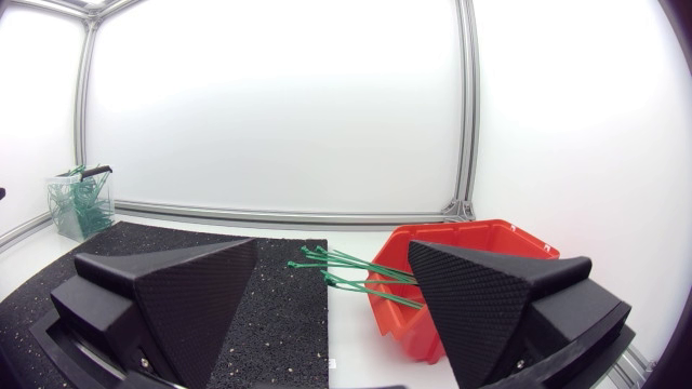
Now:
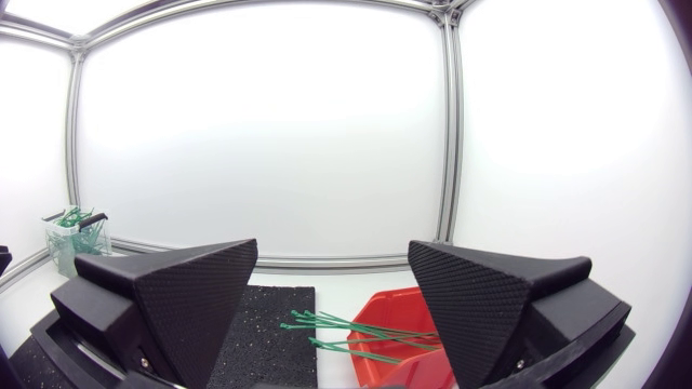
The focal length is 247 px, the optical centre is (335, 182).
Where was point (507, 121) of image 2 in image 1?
[523, 73]
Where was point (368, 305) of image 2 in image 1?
[389, 241]
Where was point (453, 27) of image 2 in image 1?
out of view
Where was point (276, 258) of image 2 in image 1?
[284, 212]
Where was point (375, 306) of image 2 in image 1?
[397, 243]
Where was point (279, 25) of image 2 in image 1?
out of view
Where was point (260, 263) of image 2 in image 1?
[266, 218]
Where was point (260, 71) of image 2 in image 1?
[277, 25]
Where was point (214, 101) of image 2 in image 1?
[230, 53]
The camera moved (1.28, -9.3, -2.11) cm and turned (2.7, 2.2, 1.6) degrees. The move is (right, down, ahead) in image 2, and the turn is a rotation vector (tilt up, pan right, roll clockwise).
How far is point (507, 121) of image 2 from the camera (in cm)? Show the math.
In image 1: (523, 73)
Lens distortion: too large to triangulate
Estimated depth ≈ 40.8 cm
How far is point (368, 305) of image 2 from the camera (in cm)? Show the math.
In image 1: (389, 241)
Lens distortion: too large to triangulate
Estimated depth ≈ 33.9 cm
